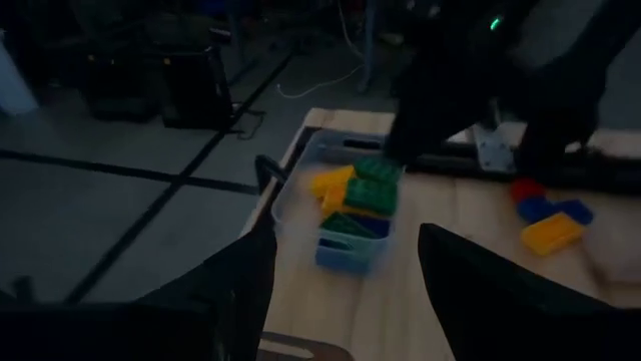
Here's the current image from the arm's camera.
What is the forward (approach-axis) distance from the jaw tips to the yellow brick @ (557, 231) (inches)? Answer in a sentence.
Along where the gripper points, the separation between its tips and the yellow brick @ (557, 231) is 10.0 inches.

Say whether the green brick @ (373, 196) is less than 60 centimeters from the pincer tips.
yes

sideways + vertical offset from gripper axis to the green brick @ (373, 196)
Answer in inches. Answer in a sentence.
The gripper should go 2.0 inches to the right and 3.7 inches down.

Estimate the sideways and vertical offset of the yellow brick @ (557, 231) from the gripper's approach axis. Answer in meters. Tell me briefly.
It's 0.276 meters to the right and 0.134 meters down.

